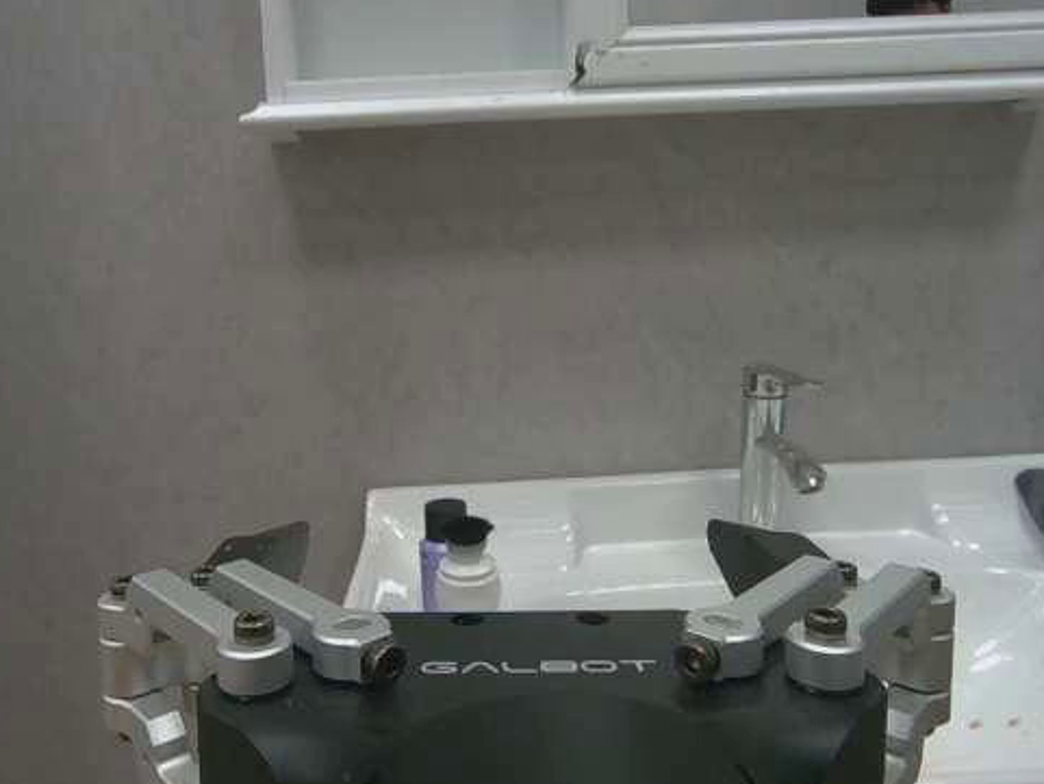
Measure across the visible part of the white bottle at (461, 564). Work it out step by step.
Real size ≈ 3.6 cm
Edges: (441, 564), (495, 564)
Size in pixels = 495 - 441 = 54 px
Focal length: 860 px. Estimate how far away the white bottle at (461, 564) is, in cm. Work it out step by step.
Distance = focal length · real size / size in pixels = 860 · 3.6 / 54 = 57.3 cm
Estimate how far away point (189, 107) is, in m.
0.851
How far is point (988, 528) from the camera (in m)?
0.855
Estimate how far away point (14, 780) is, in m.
0.945
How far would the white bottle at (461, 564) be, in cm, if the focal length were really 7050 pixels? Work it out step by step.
Distance = focal length · real size / size in pixels = 7050 · 3.6 / 54 = 470.0 cm
